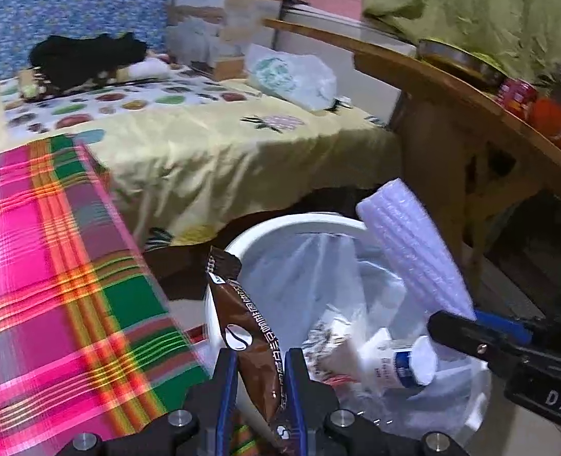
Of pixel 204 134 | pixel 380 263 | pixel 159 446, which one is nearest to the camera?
pixel 159 446

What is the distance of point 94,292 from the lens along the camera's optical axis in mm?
177

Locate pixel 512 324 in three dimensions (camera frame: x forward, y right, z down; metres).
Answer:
(0.147, 0.142, 0.052)

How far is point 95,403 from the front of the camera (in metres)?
0.122

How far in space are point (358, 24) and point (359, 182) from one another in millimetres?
604

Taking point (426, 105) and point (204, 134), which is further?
point (426, 105)

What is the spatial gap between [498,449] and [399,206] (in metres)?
0.856

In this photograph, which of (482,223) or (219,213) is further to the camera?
(482,223)

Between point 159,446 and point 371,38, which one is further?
point 371,38

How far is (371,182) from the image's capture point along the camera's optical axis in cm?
98.5

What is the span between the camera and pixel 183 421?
0.065 meters

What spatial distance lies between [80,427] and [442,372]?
29.0cm

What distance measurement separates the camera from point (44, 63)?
0.693 meters

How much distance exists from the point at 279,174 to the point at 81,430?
656 millimetres

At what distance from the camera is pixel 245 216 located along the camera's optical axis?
0.731 meters

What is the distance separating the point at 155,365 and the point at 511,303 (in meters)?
1.220

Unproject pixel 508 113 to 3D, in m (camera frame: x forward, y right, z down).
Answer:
(0.251, 0.237, -0.130)

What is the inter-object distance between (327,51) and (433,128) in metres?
0.498

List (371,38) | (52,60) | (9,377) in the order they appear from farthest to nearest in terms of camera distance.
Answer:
(371,38) > (52,60) > (9,377)

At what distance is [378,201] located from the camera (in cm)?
15.9

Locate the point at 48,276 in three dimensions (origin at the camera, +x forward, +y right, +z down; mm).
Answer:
(174, -160, 28)

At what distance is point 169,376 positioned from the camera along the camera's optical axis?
0.489 ft

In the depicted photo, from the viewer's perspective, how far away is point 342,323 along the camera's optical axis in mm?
322
